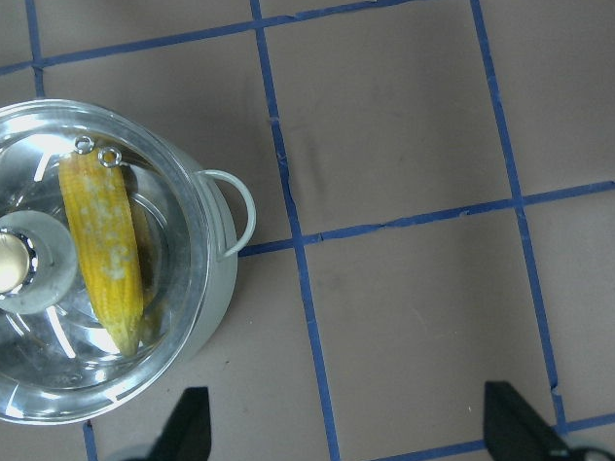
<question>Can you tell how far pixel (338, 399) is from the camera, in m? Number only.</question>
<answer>0.462</answer>
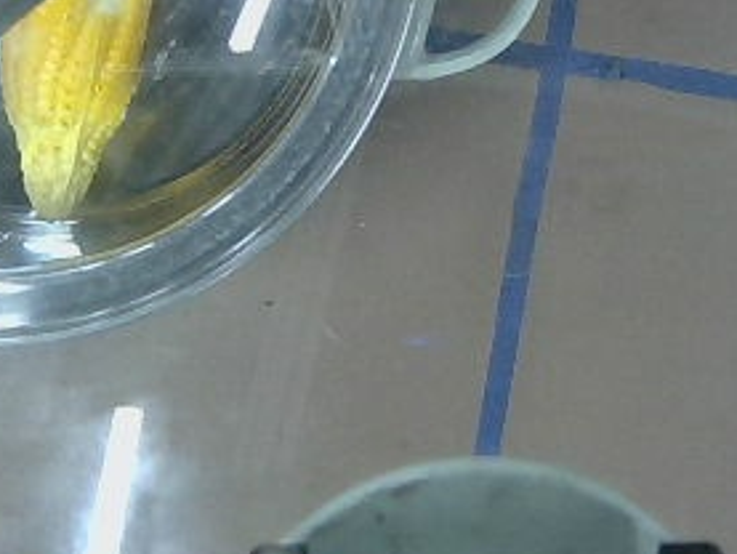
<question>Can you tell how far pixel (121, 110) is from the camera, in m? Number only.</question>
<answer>0.378</answer>
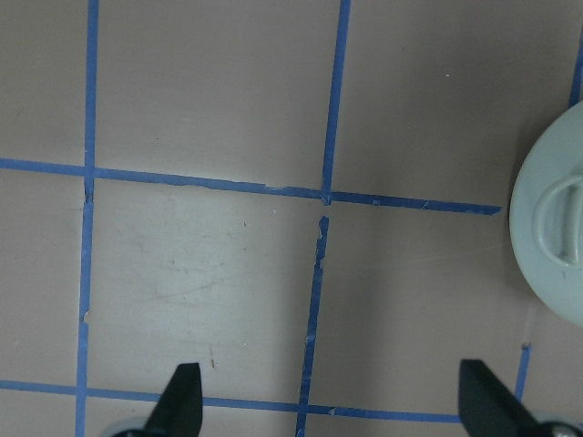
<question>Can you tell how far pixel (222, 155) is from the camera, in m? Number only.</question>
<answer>0.424</answer>
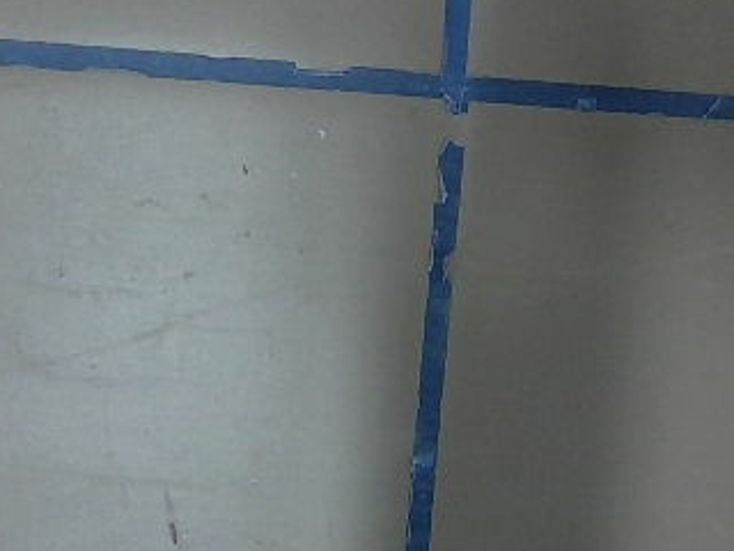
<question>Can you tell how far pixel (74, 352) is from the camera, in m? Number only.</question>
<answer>0.438</answer>
